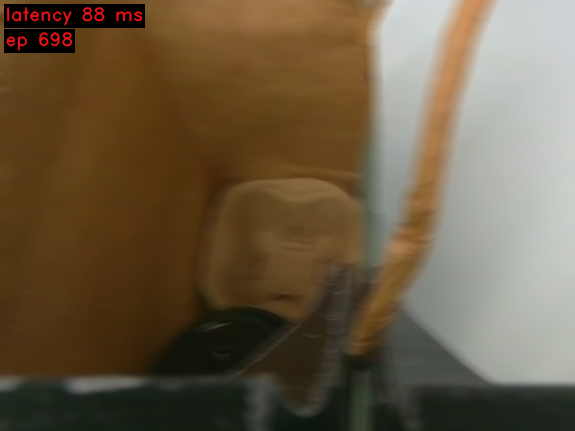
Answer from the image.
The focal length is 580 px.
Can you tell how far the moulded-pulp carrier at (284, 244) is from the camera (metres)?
Roughly 0.400 metres
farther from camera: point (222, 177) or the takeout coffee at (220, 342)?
Point (222, 177)
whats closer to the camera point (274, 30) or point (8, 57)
Point (8, 57)
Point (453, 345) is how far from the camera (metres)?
Roughly 0.391 metres
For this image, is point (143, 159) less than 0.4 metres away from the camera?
Yes
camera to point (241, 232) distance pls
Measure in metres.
Roughly 0.402 metres
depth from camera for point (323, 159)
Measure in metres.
Roughly 0.380 metres
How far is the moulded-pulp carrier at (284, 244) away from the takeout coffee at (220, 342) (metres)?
Roughly 0.097 metres
